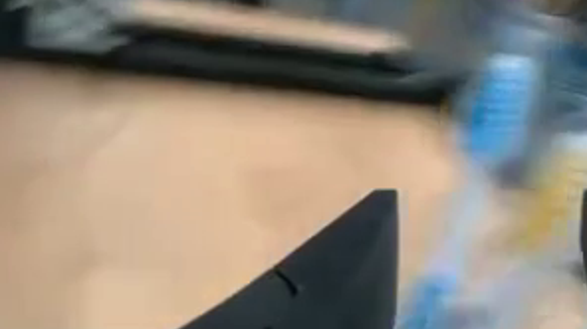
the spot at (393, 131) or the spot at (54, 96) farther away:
the spot at (393, 131)
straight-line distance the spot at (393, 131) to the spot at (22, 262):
300 mm
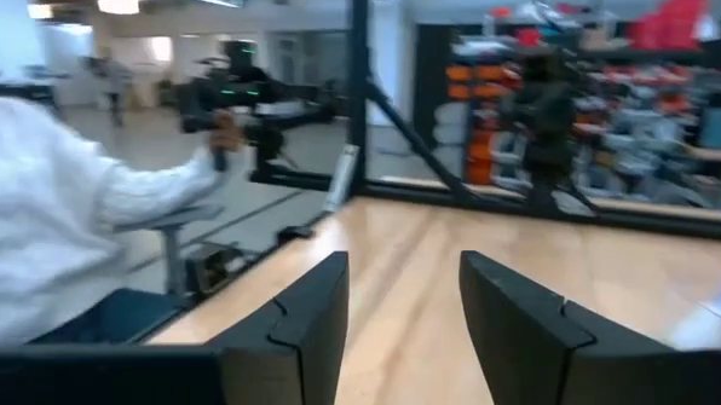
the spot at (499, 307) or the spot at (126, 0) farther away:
the spot at (126, 0)
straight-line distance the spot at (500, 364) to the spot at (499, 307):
12 mm
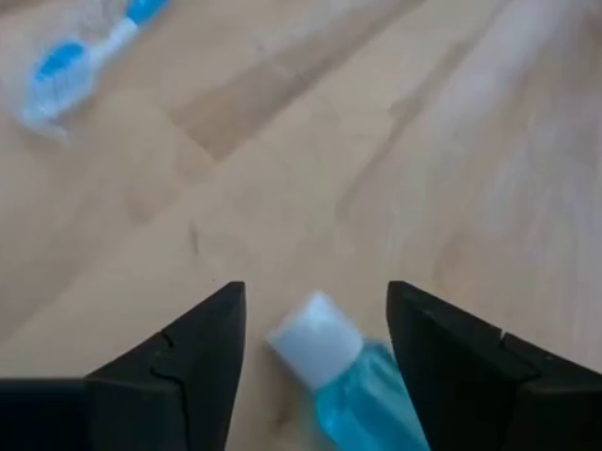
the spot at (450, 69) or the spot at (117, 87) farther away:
the spot at (450, 69)
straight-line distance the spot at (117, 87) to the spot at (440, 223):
147 mm
